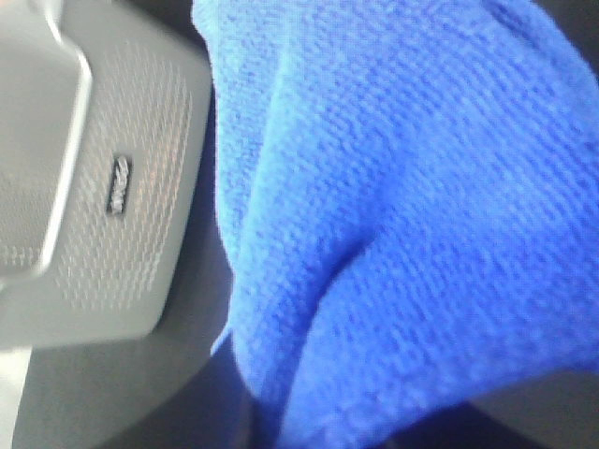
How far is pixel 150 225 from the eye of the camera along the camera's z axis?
493mm

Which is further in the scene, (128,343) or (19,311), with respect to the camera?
(128,343)

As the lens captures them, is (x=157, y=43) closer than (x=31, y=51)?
Yes

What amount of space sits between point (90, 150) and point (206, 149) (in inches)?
5.44

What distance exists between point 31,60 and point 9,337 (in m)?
0.354

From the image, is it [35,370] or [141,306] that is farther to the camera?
[35,370]

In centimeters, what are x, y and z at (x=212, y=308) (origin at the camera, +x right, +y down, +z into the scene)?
(-9.1, 10.4, 49.1)

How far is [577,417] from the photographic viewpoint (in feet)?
0.972

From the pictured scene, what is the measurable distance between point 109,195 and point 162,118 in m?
0.094

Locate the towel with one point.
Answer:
(402, 215)

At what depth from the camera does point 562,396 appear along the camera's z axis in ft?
0.991

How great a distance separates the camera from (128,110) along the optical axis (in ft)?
1.448

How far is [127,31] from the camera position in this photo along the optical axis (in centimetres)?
42.4

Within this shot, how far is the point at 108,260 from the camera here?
1.512 ft

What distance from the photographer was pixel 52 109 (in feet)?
2.031

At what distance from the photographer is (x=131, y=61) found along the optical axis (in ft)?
1.419

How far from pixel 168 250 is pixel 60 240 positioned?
121 millimetres

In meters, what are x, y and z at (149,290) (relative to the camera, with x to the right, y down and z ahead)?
(-0.164, 0.090, 0.513)
